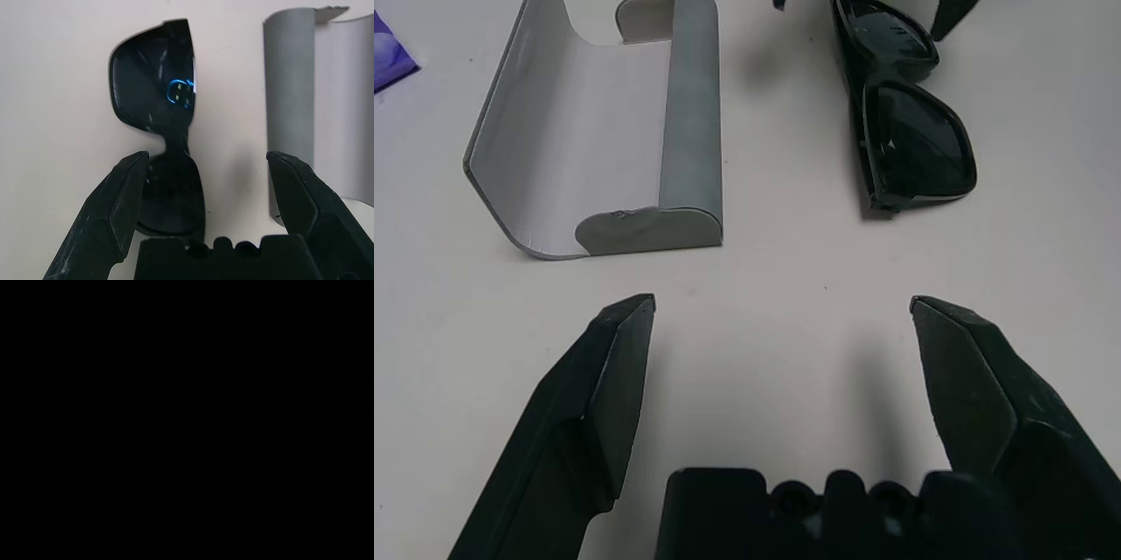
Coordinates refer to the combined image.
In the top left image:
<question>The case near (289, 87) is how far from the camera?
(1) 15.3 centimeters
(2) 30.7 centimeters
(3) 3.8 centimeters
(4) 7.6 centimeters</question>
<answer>(1) 15.3 centimeters</answer>
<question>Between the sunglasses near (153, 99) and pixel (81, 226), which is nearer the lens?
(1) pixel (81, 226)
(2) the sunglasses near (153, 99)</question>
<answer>(1) pixel (81, 226)</answer>
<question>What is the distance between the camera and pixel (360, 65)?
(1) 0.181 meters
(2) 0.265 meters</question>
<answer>(1) 0.181 meters</answer>
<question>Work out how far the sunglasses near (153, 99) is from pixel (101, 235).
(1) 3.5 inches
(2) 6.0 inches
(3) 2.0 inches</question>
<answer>(1) 3.5 inches</answer>
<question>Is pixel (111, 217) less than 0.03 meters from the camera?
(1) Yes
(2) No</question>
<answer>(2) No</answer>
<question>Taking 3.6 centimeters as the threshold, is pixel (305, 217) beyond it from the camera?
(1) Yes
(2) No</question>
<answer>(1) Yes</answer>
